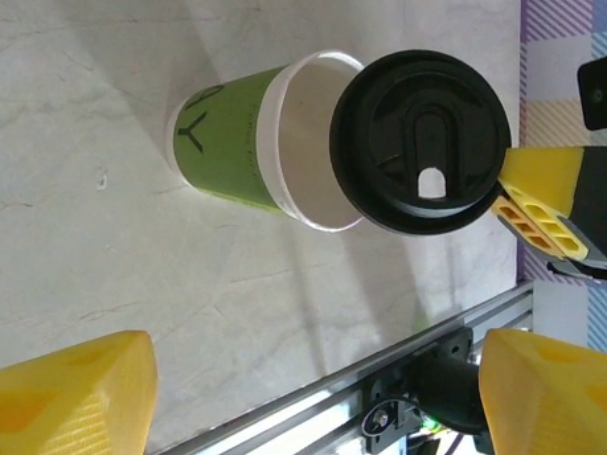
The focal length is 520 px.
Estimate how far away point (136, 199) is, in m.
0.29
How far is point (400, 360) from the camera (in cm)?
49.6
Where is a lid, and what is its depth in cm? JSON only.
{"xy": [418, 113], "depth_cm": 23.8}
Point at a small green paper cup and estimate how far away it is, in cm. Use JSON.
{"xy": [247, 139], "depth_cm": 23.9}
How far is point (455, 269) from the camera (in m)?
0.58
